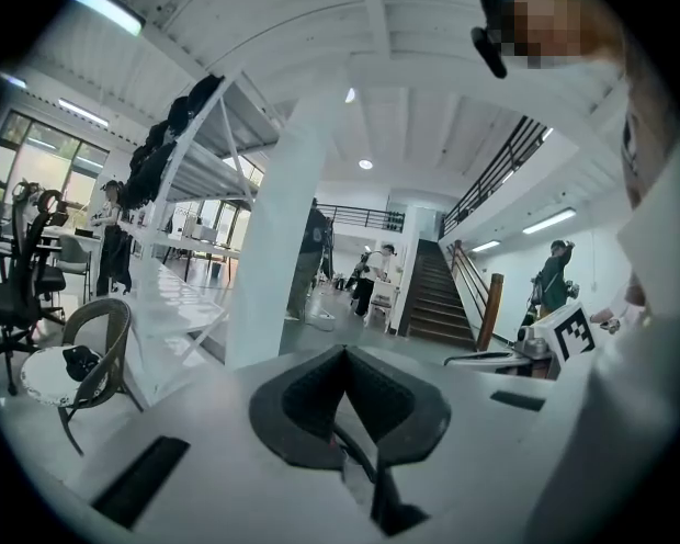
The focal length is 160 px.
From where the picture was taken, point <365, 323> is about 2.66 m away.
Between point <275, 238> and point <203, 348>, the nearer to the camera turns out to be point <275, 238>.
From where the picture was taken, point <280, 281> is about 0.87 m away.
